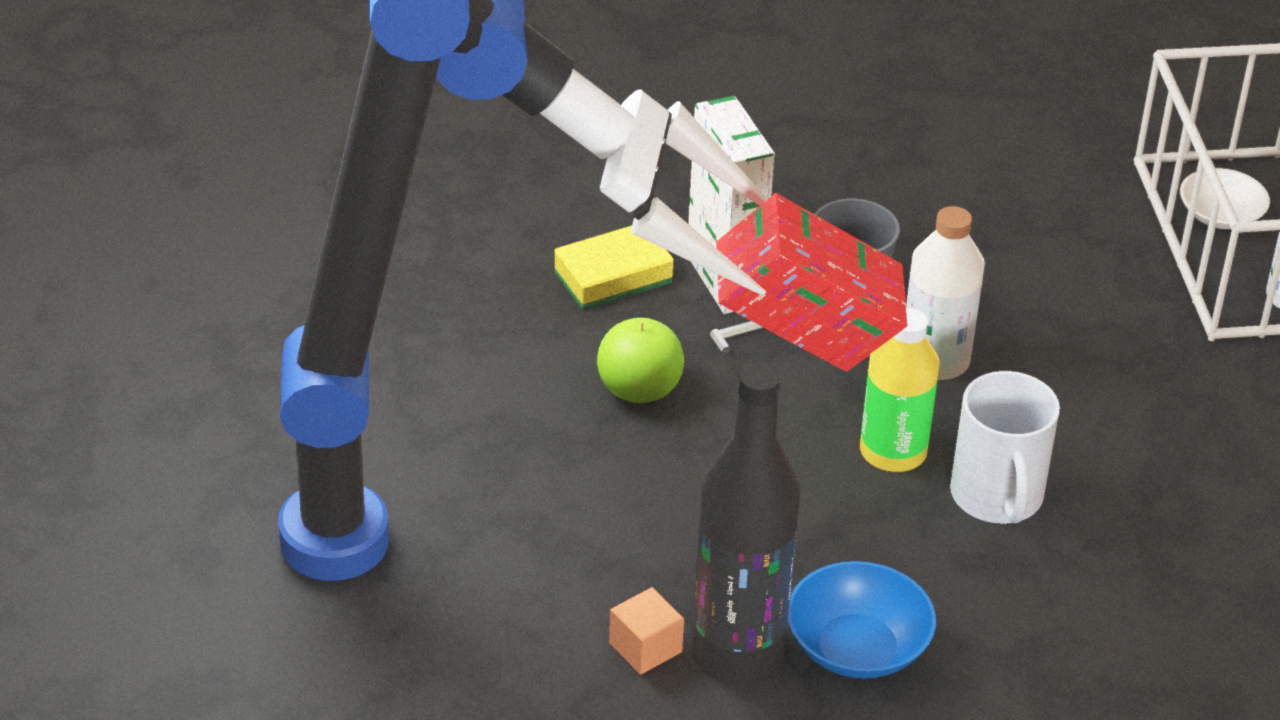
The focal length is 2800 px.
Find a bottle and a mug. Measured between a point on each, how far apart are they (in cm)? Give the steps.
Bottle: pixel (746, 543), depth ≈ 213.3 cm
Mug: pixel (1004, 446), depth ≈ 232.7 cm
Gap in the image plane ≈ 23.2 cm
Depth gap = 232.7 - 213.3 = 19.4 cm
Total distance = sqrt(gap in the image plane^2 + depth gap^2) = sqrt(23.2^2 + 19.4^2) = 30.2 cm
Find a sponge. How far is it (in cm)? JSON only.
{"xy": [611, 267], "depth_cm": 257.7}
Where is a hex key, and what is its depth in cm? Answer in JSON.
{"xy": [732, 332], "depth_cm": 255.0}
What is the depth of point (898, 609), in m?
2.289
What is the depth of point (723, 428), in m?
2.464
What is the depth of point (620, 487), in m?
2.405
